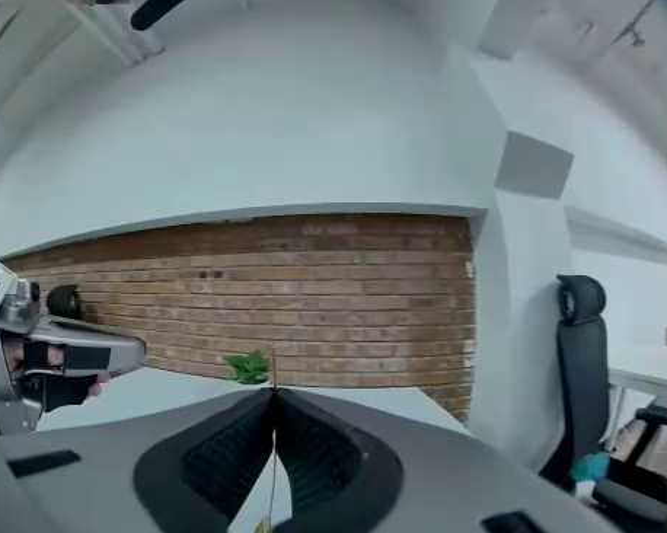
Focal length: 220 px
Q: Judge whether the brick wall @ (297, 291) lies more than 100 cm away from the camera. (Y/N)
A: N
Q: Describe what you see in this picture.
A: A gripper with dark, textured fingers points at a white surface with a green plant by a brick wall, with another device held by a hand on the left and a black chair on the right.
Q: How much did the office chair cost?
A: The photo can't show that.
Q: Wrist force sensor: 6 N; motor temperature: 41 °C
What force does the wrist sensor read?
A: 6 N
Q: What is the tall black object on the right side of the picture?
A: It is an office chair with a headrest.
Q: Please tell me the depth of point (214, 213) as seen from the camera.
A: 74.2 cm
